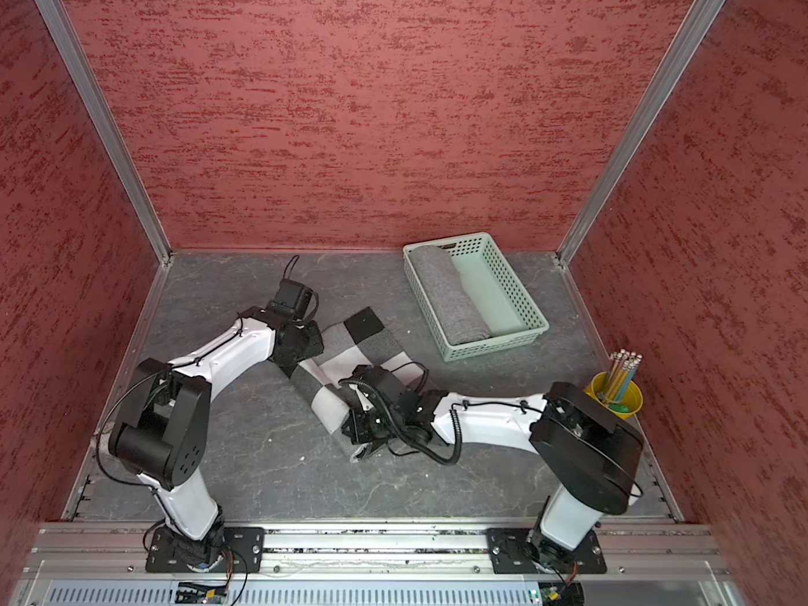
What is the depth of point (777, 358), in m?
0.658
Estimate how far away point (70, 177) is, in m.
0.846
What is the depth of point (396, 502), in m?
0.813
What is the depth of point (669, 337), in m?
0.873
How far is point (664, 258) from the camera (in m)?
0.891
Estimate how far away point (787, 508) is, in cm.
64.1
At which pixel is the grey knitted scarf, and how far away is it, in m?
(437, 268), 1.088 m
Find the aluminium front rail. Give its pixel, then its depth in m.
(121, 551), 0.769 m
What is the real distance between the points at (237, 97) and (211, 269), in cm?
48.4
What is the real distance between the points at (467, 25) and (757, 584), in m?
1.086
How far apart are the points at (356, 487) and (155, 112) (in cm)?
91.2
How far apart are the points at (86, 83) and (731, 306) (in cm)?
130.3
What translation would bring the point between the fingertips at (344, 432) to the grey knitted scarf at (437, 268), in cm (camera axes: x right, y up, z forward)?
23.9, 35.6, 21.1
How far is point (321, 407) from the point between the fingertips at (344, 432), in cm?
7.0
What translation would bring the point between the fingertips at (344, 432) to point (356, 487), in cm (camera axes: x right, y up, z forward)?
2.4, -9.2, -4.8
